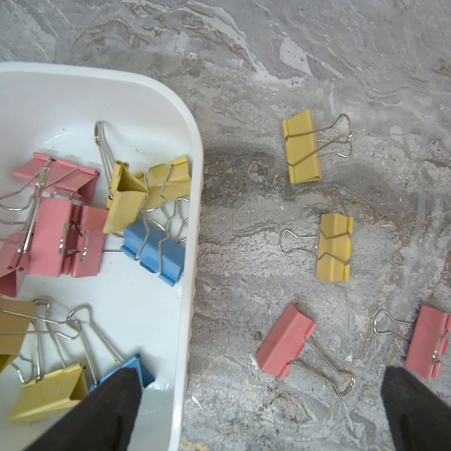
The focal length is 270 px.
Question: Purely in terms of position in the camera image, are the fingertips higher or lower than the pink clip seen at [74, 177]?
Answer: Lower

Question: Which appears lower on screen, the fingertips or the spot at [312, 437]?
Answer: The spot at [312, 437]

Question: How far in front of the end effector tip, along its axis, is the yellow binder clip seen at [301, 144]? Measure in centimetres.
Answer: ~16.1 centimetres

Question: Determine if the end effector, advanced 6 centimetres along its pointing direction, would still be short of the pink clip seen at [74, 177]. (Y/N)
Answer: Y

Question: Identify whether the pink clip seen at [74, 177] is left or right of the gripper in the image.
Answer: Left

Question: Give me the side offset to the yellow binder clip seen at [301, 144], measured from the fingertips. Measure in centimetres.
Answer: Right by 2.9 centimetres

